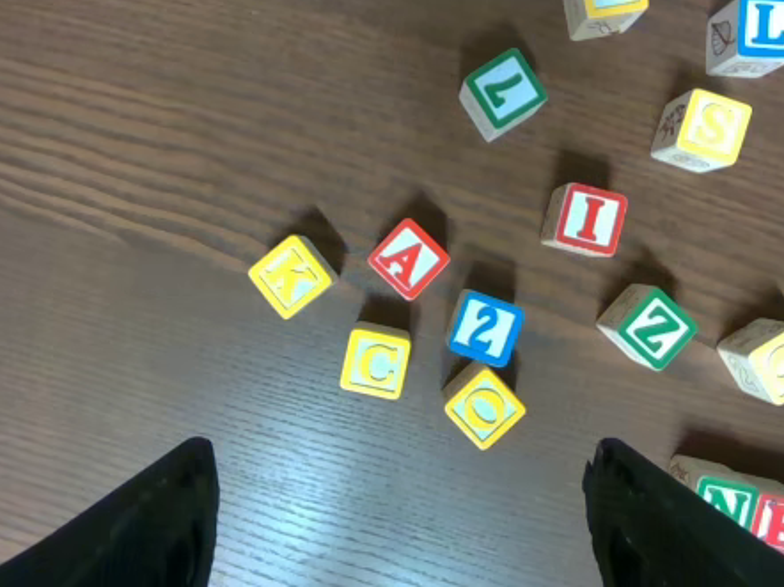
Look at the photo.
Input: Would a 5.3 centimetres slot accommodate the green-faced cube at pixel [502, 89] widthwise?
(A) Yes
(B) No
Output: (A) Yes
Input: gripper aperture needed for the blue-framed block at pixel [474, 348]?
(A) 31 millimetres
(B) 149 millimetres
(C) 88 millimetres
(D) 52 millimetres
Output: (A) 31 millimetres
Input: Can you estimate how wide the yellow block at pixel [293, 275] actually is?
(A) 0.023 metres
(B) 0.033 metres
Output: (B) 0.033 metres
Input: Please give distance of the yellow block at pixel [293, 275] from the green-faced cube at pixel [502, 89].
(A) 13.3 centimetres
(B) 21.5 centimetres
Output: (A) 13.3 centimetres
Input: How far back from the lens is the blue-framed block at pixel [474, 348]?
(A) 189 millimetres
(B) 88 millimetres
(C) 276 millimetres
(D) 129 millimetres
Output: (C) 276 millimetres
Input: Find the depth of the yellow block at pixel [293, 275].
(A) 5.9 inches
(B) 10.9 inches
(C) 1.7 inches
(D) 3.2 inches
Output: (B) 10.9 inches
